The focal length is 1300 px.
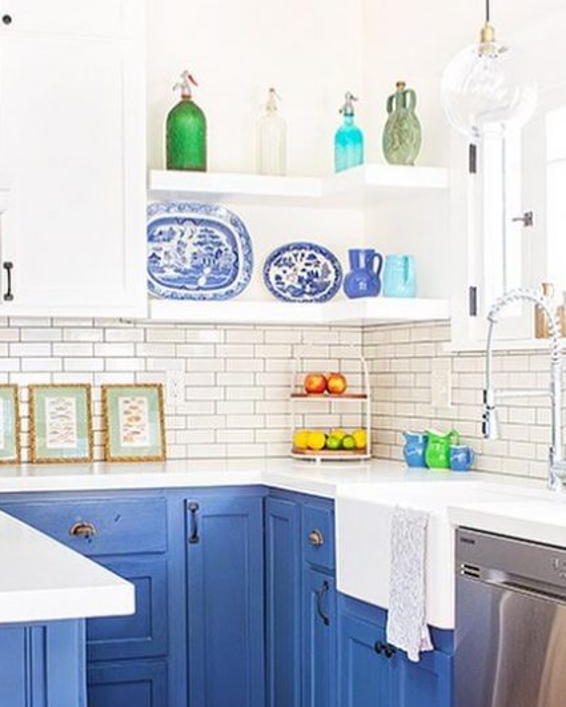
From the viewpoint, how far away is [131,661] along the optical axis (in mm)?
3943

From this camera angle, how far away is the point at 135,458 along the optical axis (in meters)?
4.55

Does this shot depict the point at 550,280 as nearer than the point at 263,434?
Yes

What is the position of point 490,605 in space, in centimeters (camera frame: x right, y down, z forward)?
(45, 54, 279)

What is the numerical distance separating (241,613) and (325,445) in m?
0.73

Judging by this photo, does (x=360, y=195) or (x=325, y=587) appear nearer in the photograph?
(x=325, y=587)

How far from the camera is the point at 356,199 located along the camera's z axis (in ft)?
15.3

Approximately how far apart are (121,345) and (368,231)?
3.36ft

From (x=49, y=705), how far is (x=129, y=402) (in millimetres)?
2626

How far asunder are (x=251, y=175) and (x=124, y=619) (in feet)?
5.57

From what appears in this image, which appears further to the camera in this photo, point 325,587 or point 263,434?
point 263,434

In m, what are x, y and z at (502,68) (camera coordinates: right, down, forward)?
(0.47, -0.61, 2.92)

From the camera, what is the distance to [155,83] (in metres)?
4.65

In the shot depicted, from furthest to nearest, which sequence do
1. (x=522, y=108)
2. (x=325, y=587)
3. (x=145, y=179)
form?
1. (x=145, y=179)
2. (x=325, y=587)
3. (x=522, y=108)

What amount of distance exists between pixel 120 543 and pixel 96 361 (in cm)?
86

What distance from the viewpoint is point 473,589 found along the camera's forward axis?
9.38ft

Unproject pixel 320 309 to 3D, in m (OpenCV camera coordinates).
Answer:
(0.13, -0.15, 4.56)

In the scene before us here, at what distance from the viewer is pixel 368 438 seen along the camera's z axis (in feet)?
15.6

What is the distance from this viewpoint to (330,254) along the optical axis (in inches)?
191

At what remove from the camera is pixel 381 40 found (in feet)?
15.7

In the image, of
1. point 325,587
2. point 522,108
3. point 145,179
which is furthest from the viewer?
point 145,179

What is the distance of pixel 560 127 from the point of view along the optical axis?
12.3ft

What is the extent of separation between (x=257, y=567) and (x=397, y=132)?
1.49m
